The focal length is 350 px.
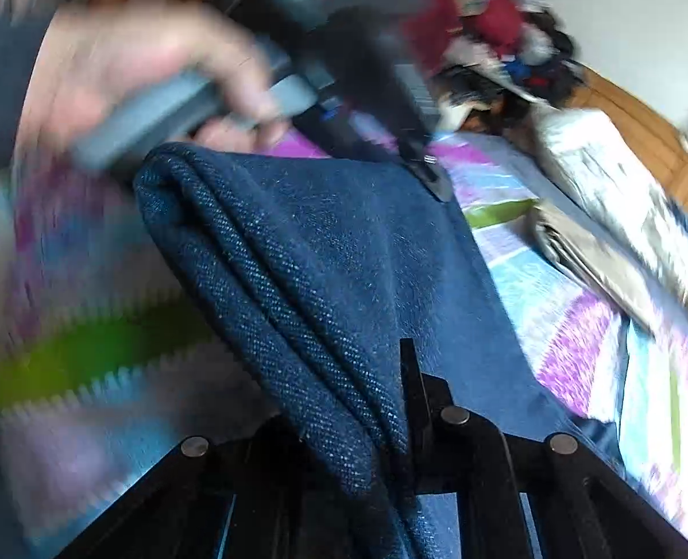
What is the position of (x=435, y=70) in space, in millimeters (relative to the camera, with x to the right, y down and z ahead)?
(288, -680, 976)

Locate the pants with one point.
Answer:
(321,265)

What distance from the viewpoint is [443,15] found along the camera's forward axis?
0.832 meters

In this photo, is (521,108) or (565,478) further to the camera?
(521,108)

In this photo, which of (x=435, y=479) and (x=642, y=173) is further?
(x=642, y=173)

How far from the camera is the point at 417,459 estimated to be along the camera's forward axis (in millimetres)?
72

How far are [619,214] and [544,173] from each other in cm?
30.3

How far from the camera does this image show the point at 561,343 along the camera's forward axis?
1.106ft

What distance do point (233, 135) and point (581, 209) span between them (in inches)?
44.06

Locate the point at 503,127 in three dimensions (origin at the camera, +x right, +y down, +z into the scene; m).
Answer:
(0.614, -0.590, 1.180)

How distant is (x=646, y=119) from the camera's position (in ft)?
3.281

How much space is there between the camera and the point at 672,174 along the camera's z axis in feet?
3.225

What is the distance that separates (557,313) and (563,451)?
390 mm

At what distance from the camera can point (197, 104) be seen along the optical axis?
0.340 ft

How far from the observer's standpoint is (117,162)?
0.097m

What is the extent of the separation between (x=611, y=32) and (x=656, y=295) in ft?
4.249

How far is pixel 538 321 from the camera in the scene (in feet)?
1.161
